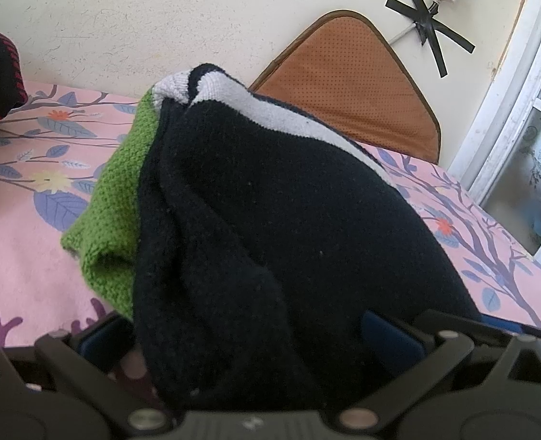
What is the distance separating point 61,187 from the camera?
0.686ft

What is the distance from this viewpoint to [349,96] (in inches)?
20.06

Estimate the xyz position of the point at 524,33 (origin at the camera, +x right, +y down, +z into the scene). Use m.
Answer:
(0.527, -0.384, 0.520)

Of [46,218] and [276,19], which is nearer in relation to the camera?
[46,218]

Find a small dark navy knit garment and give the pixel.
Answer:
[282, 206]

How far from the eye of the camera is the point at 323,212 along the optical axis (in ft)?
0.519

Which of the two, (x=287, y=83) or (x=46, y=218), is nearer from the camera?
(x=46, y=218)

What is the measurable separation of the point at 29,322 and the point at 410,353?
150 millimetres

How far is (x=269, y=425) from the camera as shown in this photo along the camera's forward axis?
56 mm

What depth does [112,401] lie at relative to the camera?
0.201 feet

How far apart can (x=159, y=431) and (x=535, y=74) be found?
82.6 centimetres

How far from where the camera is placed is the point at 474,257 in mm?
354

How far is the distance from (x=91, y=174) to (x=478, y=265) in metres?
0.379

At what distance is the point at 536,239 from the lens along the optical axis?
0.567 metres

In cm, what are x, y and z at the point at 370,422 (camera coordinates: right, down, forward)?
(1.9, 3.8, 5.8)

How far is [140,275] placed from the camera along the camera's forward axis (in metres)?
0.105

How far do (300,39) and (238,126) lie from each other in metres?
0.368

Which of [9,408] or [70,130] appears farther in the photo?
[70,130]
